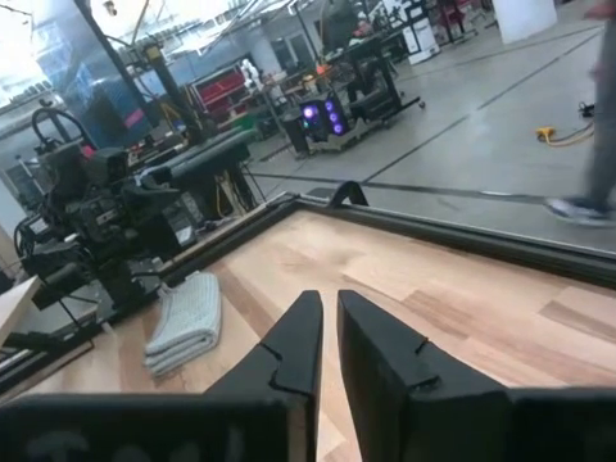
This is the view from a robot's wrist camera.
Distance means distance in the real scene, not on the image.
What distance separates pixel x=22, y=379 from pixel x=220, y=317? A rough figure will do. 39 centimeters
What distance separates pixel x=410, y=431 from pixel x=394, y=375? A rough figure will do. 1 centimeter
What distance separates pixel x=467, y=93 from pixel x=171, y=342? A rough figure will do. 483 centimeters
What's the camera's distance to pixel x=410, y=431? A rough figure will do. 6 centimeters
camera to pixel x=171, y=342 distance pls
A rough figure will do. 50 centimeters
